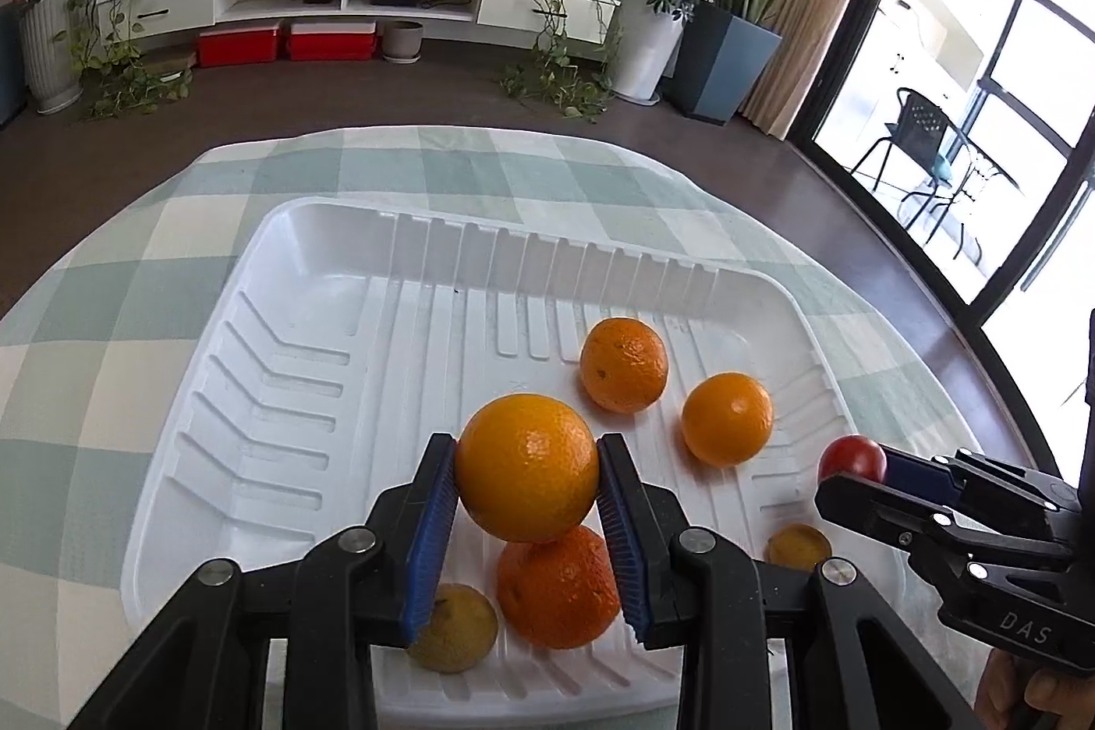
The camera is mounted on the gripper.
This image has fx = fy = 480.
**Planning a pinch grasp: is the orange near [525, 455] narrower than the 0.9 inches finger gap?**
no

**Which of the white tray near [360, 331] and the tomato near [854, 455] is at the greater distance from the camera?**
the white tray

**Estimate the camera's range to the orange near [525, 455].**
4.1 inches

